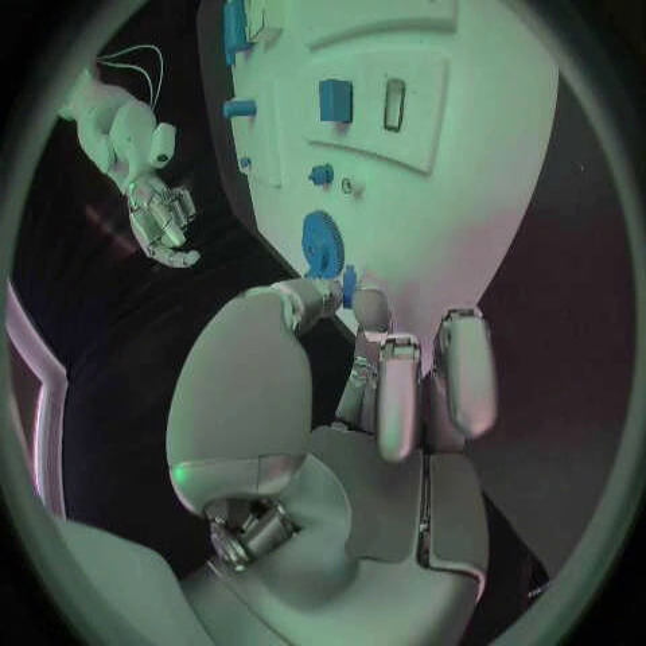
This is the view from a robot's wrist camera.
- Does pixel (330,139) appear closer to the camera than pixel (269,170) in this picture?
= yes
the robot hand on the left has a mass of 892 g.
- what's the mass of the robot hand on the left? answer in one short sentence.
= the robot hand on the left has a mass of 892 g.
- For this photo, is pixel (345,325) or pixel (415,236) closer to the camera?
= pixel (415,236)
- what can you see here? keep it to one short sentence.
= a robot hand in the foreground, another robot arm and hand off to the left, and a pale table with blue parts on it, including a gear, a peg and a square block.
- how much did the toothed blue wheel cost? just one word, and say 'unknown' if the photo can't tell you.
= unknown
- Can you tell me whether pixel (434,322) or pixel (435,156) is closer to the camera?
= pixel (435,156)
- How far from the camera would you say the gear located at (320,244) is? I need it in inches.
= 6.7
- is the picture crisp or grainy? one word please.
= grainy
